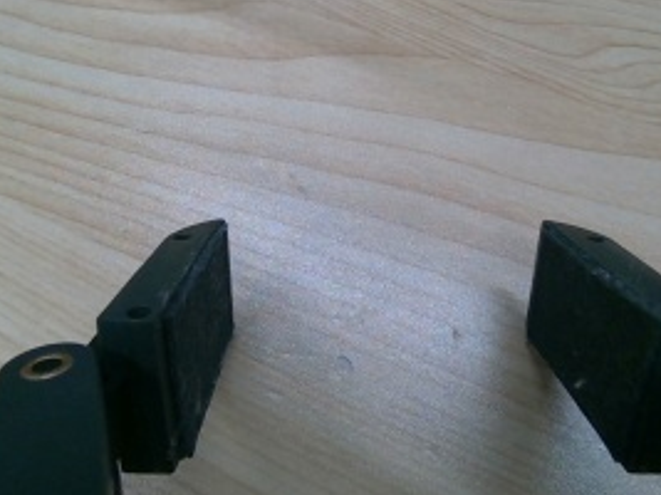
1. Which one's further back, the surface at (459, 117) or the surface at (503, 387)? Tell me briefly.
The surface at (459, 117), it's more distant.
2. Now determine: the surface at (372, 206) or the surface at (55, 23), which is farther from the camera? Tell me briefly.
The surface at (55, 23).
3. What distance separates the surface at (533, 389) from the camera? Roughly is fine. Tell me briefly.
Approximately 102 millimeters.
